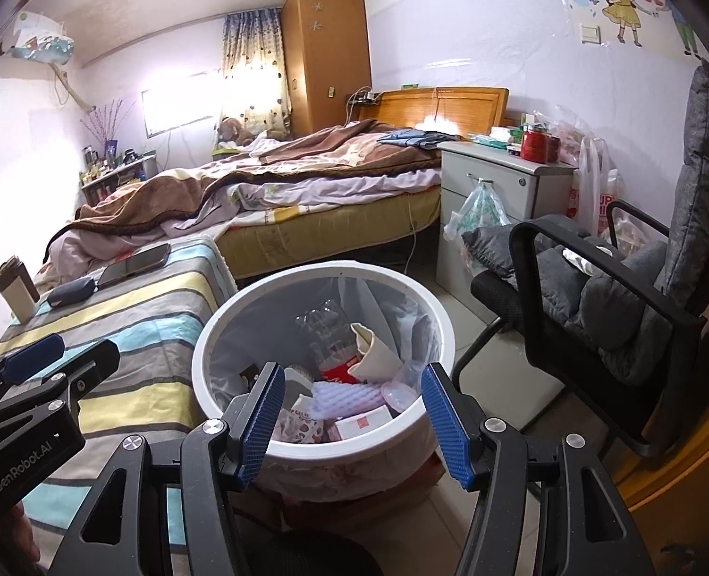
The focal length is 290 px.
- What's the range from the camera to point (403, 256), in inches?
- Roughly 47.7 in
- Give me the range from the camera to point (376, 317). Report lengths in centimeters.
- Roughly 35.0 cm
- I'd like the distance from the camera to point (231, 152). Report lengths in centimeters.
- Roughly 220.3 cm
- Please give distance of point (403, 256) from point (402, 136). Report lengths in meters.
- Roughly 0.510 m
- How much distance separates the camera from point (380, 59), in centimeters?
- Roughly 172.5 cm
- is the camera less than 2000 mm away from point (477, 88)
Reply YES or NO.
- YES
